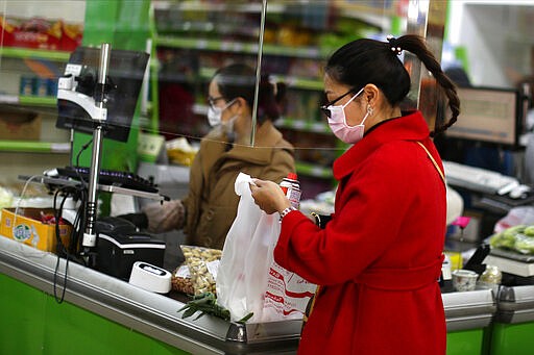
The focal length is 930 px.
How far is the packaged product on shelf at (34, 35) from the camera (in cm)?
467.6
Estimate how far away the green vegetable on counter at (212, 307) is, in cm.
292.2
